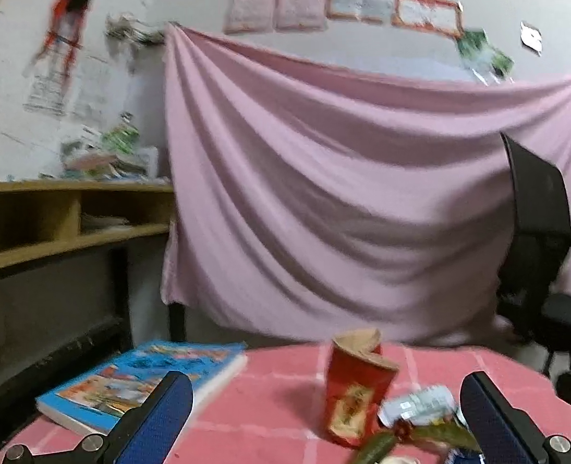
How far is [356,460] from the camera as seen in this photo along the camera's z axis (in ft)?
0.57

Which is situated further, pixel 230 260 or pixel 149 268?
pixel 149 268

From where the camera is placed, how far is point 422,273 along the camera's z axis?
102.1 centimetres

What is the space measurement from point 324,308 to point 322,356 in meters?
0.72

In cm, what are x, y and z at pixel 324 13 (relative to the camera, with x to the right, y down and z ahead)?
(12.3, -89.3, 107.3)

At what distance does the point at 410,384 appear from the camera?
0.30 metres

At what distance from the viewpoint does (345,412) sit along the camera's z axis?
0.689 ft

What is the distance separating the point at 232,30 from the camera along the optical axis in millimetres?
1133

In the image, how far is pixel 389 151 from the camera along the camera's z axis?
3.380 feet

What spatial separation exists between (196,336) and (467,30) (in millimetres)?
1694

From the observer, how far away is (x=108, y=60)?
40.95 inches

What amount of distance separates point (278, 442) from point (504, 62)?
146.4 cm

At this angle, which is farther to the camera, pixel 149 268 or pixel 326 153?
pixel 149 268

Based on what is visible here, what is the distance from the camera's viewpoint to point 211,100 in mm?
1071

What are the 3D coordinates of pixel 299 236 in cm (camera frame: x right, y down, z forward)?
(4.6, 1.5, 105.7)

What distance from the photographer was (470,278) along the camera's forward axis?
0.99m

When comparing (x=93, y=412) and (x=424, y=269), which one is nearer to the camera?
(x=93, y=412)

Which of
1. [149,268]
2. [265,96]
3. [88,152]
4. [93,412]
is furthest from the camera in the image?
[149,268]

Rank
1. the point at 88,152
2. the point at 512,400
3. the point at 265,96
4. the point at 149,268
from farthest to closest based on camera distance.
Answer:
1. the point at 149,268
2. the point at 265,96
3. the point at 88,152
4. the point at 512,400

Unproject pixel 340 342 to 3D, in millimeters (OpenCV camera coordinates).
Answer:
(41, 82, 227)

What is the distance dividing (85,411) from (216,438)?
114 millimetres

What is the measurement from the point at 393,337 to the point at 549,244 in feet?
2.10

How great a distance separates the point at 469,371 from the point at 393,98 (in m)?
0.96
